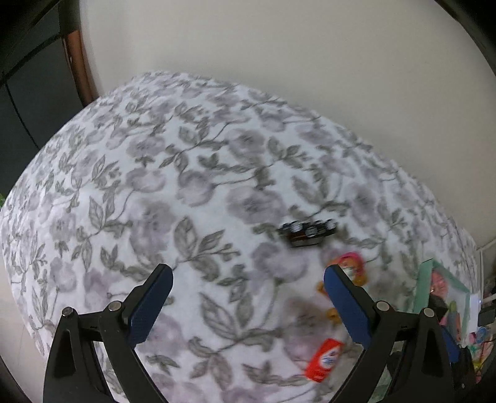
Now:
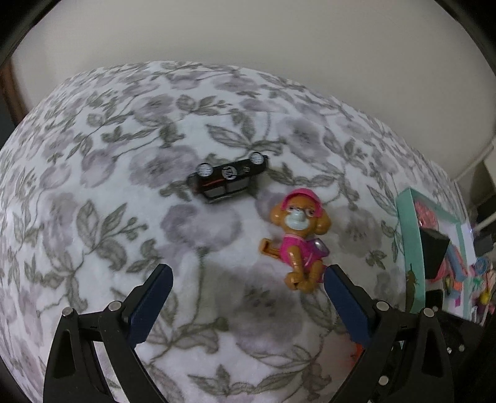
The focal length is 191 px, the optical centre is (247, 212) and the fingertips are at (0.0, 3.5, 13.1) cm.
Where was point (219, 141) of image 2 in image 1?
[300, 195]
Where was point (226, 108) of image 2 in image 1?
[308, 162]
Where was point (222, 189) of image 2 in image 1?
[303, 241]
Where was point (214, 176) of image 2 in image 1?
[300, 232]
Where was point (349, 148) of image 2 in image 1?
[395, 216]
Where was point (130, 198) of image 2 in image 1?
[227, 227]
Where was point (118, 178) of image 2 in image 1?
[217, 205]
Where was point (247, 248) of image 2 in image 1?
[308, 285]
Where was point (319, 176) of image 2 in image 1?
[367, 239]
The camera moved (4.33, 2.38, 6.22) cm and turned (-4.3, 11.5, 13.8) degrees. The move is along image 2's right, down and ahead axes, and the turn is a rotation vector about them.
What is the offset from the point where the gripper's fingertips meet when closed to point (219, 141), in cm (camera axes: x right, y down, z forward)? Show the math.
Match in image 1: (300, 195)
Lens distortion: too large to triangulate
Depth by eye ≈ 19.5 cm
Right of the camera ≈ -3.0 cm
Down from the camera ≈ -7.7 cm
From the fingertips = (right, down, depth) - fingertips = (-3.0, -7.7, 19.5) - (0.0, 3.5, 13.1) = (-3.0, -11.2, 6.4) cm
Between the fingers? no
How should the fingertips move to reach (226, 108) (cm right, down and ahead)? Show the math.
Match in image 1: (308, 162)
Lens distortion: too large to triangulate
Depth by eye ≈ 22.6 cm
Right of the camera ≈ -2.7 cm
Down from the camera ≈ -13.9 cm
From the fingertips = (right, down, depth) - fingertips = (-2.7, -13.9, 22.6) - (0.0, 3.5, 13.1) = (-2.7, -17.4, 9.5) cm
Between the fingers? no
